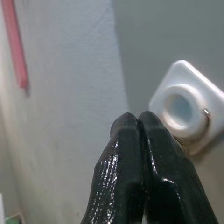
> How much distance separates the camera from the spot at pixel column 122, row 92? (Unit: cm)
16 centimeters
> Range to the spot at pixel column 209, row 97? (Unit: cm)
9 centimeters
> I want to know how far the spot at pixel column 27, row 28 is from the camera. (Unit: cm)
41 centimeters
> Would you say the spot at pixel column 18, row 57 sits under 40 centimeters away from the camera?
No
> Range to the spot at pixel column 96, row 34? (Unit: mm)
178 millimeters
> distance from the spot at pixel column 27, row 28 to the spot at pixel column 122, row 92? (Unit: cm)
36 centimeters
